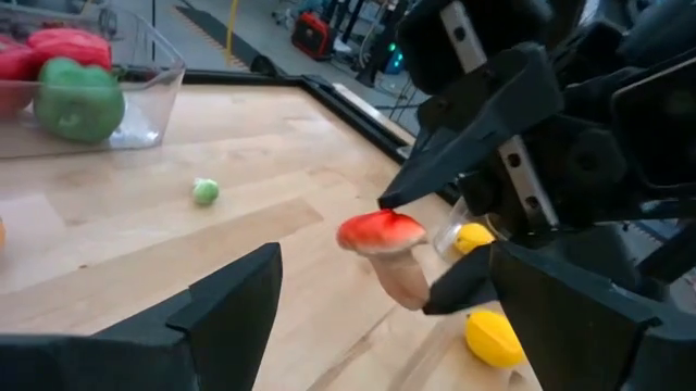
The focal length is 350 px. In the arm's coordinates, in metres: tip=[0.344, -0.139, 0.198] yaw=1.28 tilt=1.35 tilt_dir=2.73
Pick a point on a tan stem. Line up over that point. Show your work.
Tan stem: at (401, 279)
Spot straight below the gripper: (383, 260)
Error right in the image ≈ 0.004 m
Error up in the image ≈ -0.008 m
Image right, in the arm's axes = (cos(yaw), sin(yaw)) = (cos(1.28), sin(1.28)) = (0.287, 0.958)
Image up, in the arm's axes = (-sin(yaw), cos(yaw)) = (-0.958, 0.287)
Move = error right × image right + error up × image up = 0.004 × (0.287, 0.958) + (-0.008) × (-0.958, 0.287) = (0.009, 0.002) m
Target = tip + move = (0.344, -0.139) + (0.009, 0.002) = (0.353, -0.137) m
Distance to move = √(0.009² + 0.002²) = 0.009 m
Lined up already (within 0.02 m)? 0.009 < 0.02, so yes
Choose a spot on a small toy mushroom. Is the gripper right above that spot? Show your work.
Small toy mushroom: at (383, 241)
Spot straight below the gripper: (383, 260)
Error right in the image ≈ -0.007 m
Error up in the image ≈ -0.005 m (as if seen from straight overhead; perspective puts the point's pixel above the landing spot)
Image right, in the arm's axes = (cos(yaw), sin(yaw)) = (cos(1.28), sin(1.28)) = (0.287, 0.958)
Image up, in the arm's axes = (-sin(yaw), cos(yaw)) = (-0.958, 0.287)
Move = error right × image right + error up × image up = -0.007 × (0.287, 0.958) + (-0.005) × (-0.958, 0.287) = (0.003, -0.008) m
Target = tip + move = (0.344, -0.139) + (0.003, -0.008) = (0.347, -0.147) m
Distance to move = √(0.003² + (-0.008)²) = 0.009 m
Lined up (within 0.02 m)? 0.009 < 0.02, so yes
